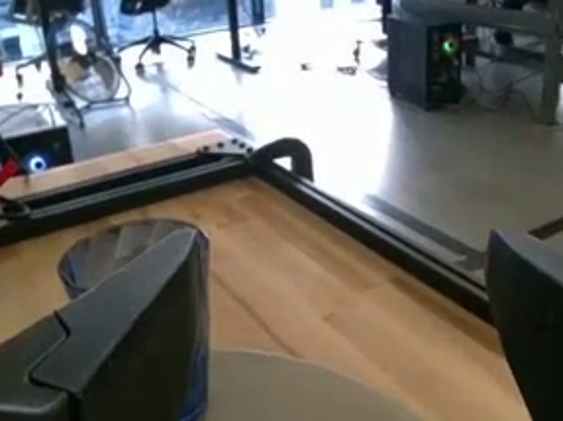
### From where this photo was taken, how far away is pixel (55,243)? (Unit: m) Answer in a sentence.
Pixel (55,243) appears at a camera distance of 0.65 m.

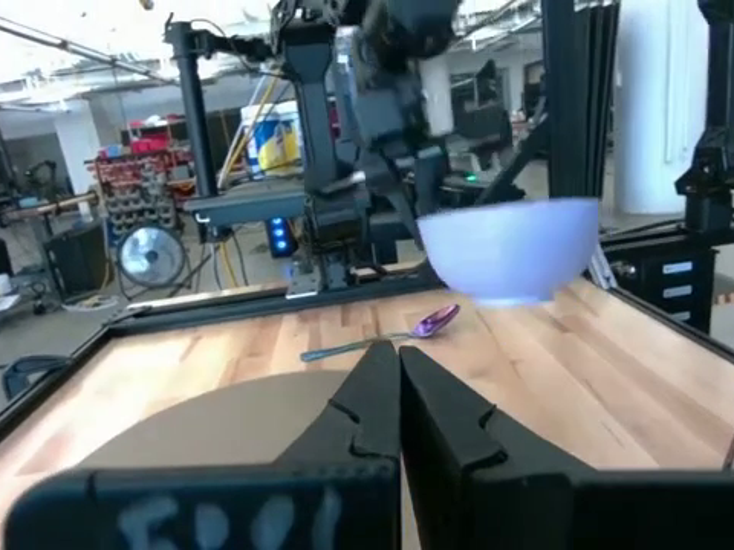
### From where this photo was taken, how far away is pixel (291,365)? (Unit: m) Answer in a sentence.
Pixel (291,365) appears at a camera distance of 0.50 m.

